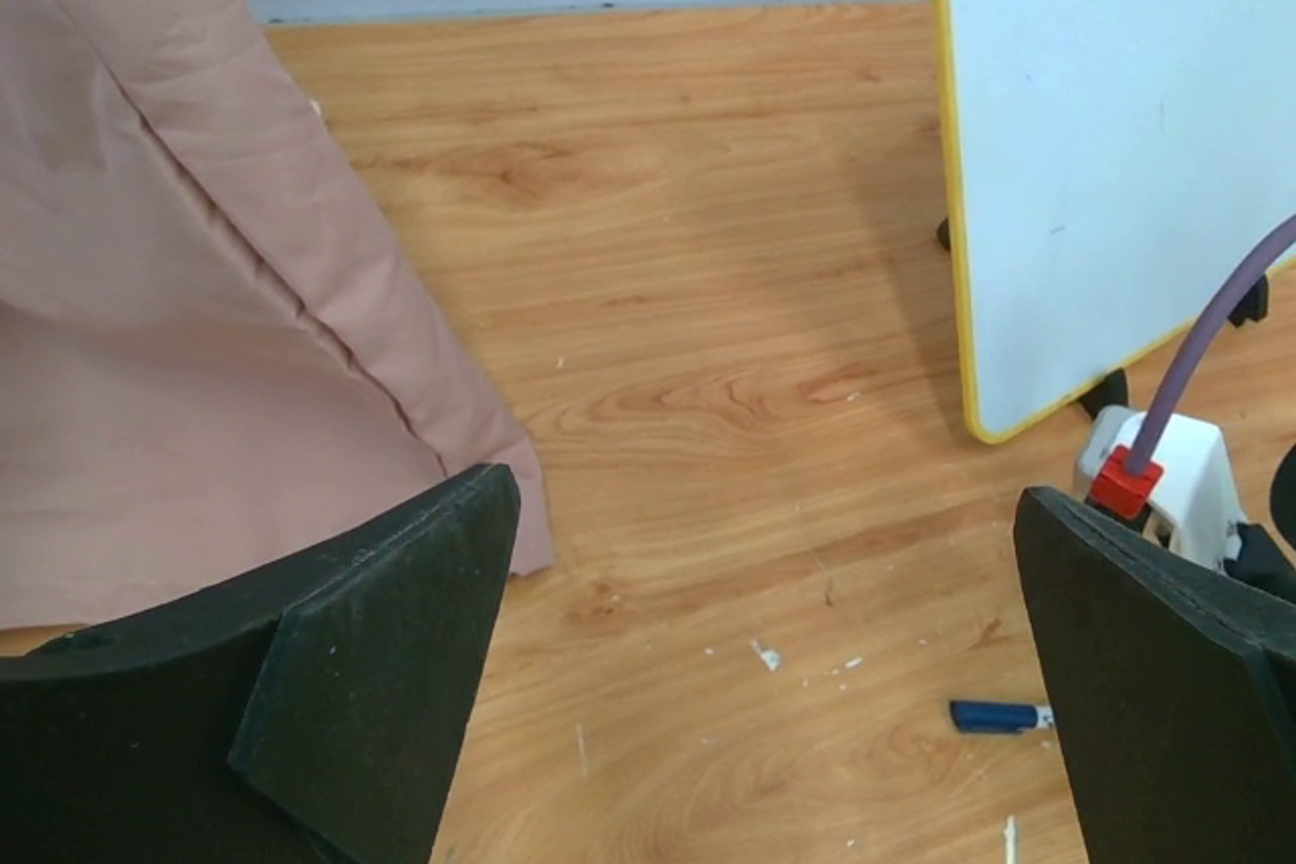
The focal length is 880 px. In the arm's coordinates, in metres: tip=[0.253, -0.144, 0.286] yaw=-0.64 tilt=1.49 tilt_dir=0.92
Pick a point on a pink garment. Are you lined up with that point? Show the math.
Pink garment: pixel (138, 259)
Going straight down, the gripper lands at: (642, 797)
Offset right in the picture ≈ -0.198 m
Offset up in the picture ≈ 0.130 m
Picture right, in the arm's axes = (cos(yaw), sin(yaw)) = (cos(-0.64), sin(-0.64)) = (0.802, -0.597)
Picture up, in the arm's axes = (-sin(yaw), cos(yaw)) = (0.597, 0.802)
Move = offset right × picture right + offset up × picture up = -0.198 × (0.802, -0.597) + 0.130 × (0.597, 0.802) = (-0.081, 0.222) m
New position = tip + move = (0.253, -0.144) + (-0.081, 0.222) = (0.172, 0.078) m
Length of the move = √((-0.081)² + 0.222²) = 0.236 m
Lined up (within 0.02 m)? 0.236 ≥ 0.02, so no
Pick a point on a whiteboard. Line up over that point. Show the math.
Whiteboard: pixel (1147, 138)
Going straight down, the gripper lands at: (642, 797)
Offset right in the picture ≈ 0.227 m
Offset up in the picture ≈ 0.313 m
Picture right, in the arm's axes = (cos(yaw), sin(yaw)) = (cos(-0.64), sin(-0.64)) = (0.802, -0.597)
Picture up, in the arm's axes = (-sin(yaw), cos(yaw)) = (0.597, 0.802)
Move = offset right × picture right + offset up × picture up = 0.227 × (0.802, -0.597) + 0.313 × (0.597, 0.802) = (0.369, 0.116) m
New position = tip + move = (0.253, -0.144) + (0.369, 0.116) = (0.622, -0.028) m
Length of the move = √(0.369² + 0.116²) = 0.387 m
Lined up already (within 0.02 m)? 0.387 ≥ 0.02, so no
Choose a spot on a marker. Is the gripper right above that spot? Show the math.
Marker: pixel (1000, 715)
Going straight down, the gripper lands at: (642, 797)
Offset right in the picture ≈ 0.166 m
Offset up in the picture ≈ 0.045 m
Picture right, in the arm's axes = (cos(yaw), sin(yaw)) = (cos(-0.64), sin(-0.64)) = (0.802, -0.597)
Picture up, in the arm's axes = (-sin(yaw), cos(yaw)) = (0.597, 0.802)
Move = offset right × picture right + offset up × picture up = 0.166 × (0.802, -0.597) + 0.045 × (0.597, 0.802) = (0.160, -0.063) m
New position = tip + move = (0.253, -0.144) + (0.160, -0.063) = (0.413, -0.207) m
Length of the move = √(0.160² + (-0.063)²) = 0.172 m
Lined up (within 0.02 m)? 0.172 ≥ 0.02, so no
